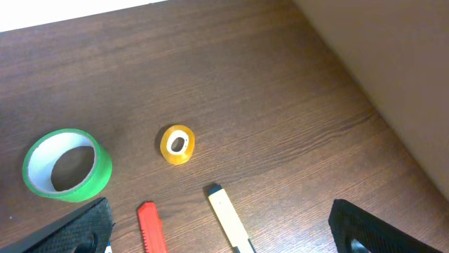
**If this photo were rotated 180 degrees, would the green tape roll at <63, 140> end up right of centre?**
Yes.

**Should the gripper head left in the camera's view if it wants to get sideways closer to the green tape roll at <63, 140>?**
Yes.

